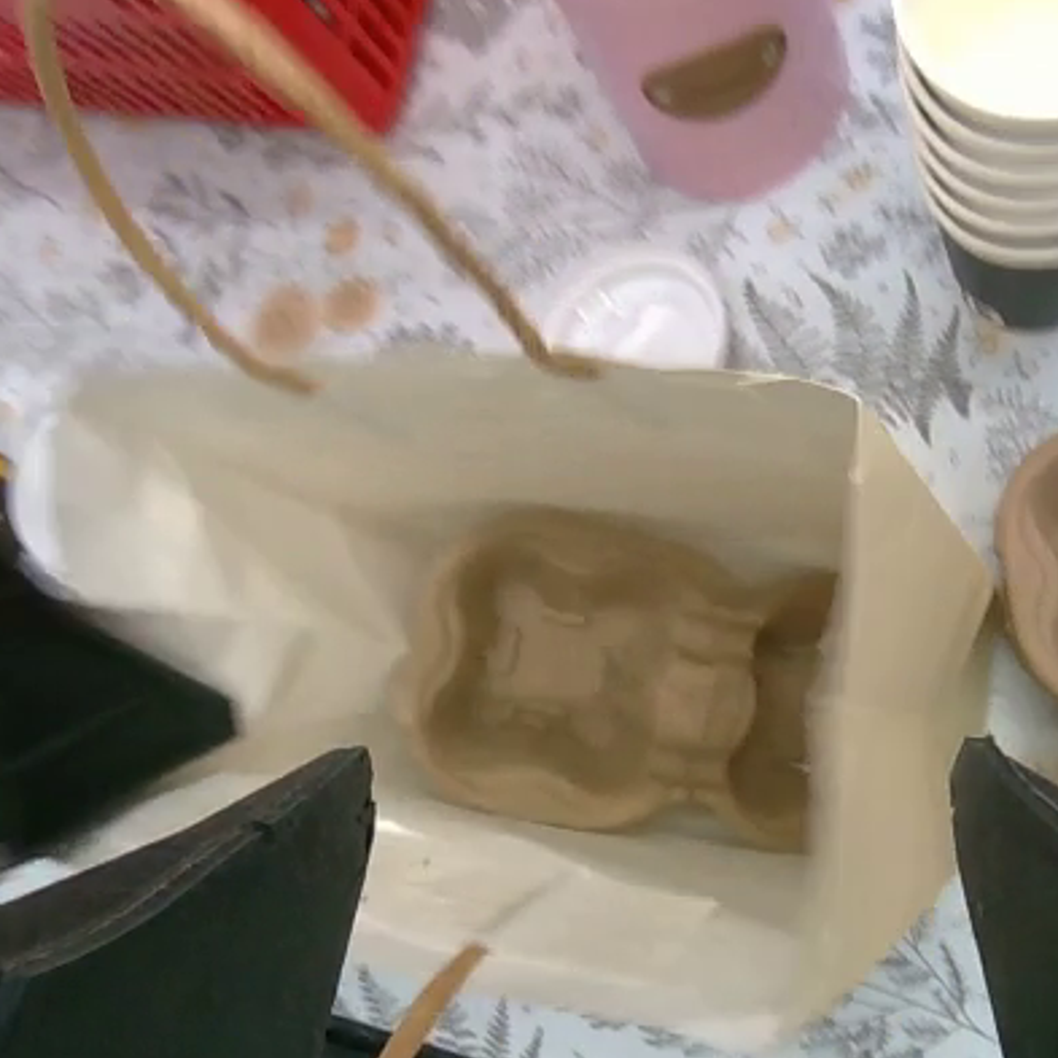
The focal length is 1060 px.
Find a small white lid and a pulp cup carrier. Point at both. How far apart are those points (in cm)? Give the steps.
Small white lid: pixel (633, 305), depth ≈ 48.7 cm
Pulp cup carrier: pixel (617, 679), depth ≈ 39.2 cm
Gap in the image plane ≈ 16.9 cm
Depth gap = 48.7 − 39.2 = 9.5 cm
Distance = √(gap in the image plane² + depth gap²) = √(16.9² + 9.5²) = 19.4 cm
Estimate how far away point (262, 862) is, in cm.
10.9
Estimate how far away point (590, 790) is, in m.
0.383
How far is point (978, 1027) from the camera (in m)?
0.423
